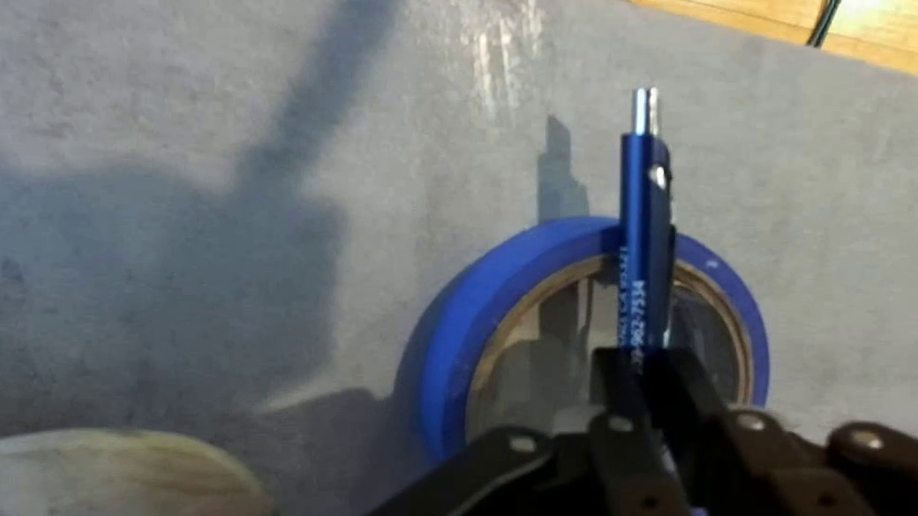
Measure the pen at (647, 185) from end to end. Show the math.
Actual span ~ 6.2 cm
Edges: (645, 354), (649, 88)
Apparent span = sqrt((649 - 645)**2 + (354 - 88)**2) = 266 px
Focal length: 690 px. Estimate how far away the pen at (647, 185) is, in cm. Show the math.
Depth = focal length * actual span / apparent span = 690 * 6.2 / 266 = 16.1 cm
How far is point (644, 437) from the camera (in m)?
0.124
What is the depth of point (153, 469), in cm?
12.1
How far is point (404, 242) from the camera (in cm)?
18.3
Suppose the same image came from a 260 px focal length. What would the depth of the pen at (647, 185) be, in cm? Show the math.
Depth = focal length * actual span / apparent span = 260 * 6.2 / 266 = 6.1 cm
